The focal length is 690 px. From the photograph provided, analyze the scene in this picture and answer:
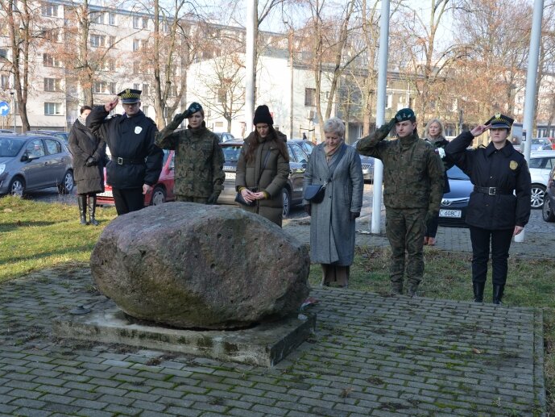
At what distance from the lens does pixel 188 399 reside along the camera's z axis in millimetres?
4221

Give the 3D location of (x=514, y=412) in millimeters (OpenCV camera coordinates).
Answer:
(1437, 1237, 4199)

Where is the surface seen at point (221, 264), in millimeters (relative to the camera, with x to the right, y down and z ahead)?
(-409, 409, 5089)

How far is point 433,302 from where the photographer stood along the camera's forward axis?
22.7 ft

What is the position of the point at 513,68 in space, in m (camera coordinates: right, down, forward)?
(12.11, -7.19, 35.50)

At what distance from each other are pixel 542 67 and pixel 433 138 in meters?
22.6

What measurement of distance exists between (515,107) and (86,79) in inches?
1100

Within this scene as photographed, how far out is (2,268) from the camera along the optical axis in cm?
828

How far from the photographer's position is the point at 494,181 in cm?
681

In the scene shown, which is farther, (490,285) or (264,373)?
(490,285)

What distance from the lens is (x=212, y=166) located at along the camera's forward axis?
24.8 feet

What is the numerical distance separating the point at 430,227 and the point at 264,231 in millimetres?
6201

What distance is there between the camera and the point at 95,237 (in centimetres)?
1093

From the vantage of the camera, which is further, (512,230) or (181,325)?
(512,230)

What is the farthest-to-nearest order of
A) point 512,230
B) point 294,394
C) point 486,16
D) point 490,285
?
point 486,16 > point 490,285 > point 512,230 > point 294,394

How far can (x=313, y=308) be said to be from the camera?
6575 mm

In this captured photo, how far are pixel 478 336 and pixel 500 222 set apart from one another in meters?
1.46

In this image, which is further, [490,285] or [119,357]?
[490,285]

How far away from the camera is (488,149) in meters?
6.95

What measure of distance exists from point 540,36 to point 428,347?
26.8ft

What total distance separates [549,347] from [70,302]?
4.34 m

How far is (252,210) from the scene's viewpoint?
7.35 metres

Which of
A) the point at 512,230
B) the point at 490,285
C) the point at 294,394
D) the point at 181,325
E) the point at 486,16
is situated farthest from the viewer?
the point at 486,16
